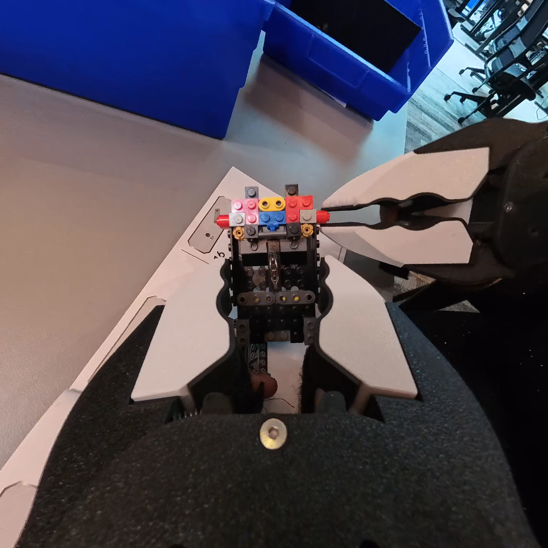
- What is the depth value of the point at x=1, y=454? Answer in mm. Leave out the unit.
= 98
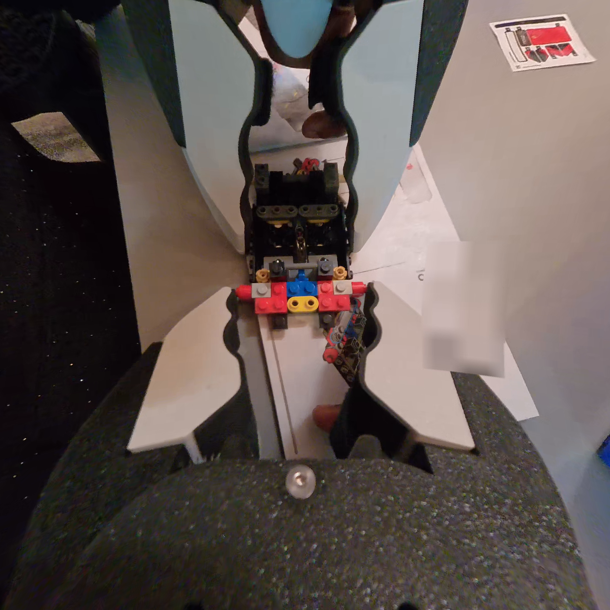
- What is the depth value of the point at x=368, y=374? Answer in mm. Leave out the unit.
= 76
